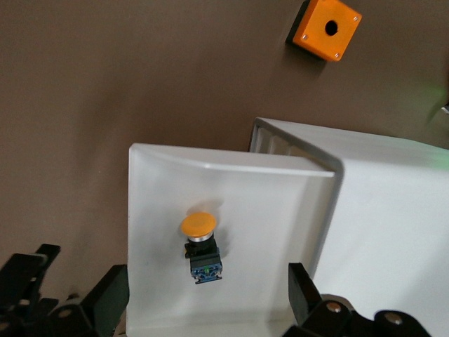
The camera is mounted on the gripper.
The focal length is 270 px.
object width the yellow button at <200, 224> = 3.7 cm
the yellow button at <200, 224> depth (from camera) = 29.4 cm
